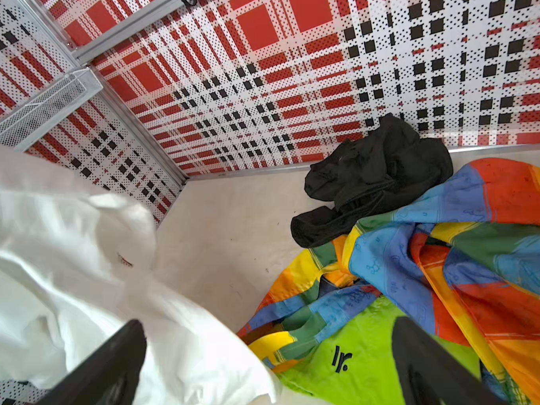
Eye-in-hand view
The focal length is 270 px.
between the black garment at (378,171) and the rainbow patchwork cloth at (499,258), the one farther from the fingertips is the black garment.
Sliding the lime-green garment at (360,385) over to the rainbow patchwork cloth at (499,258) would move it in the image in this vertical direction: up.
In this photo, the way the lime-green garment at (360,385) must go, left or right, to reach the rainbow patchwork cloth at (499,258) is right.
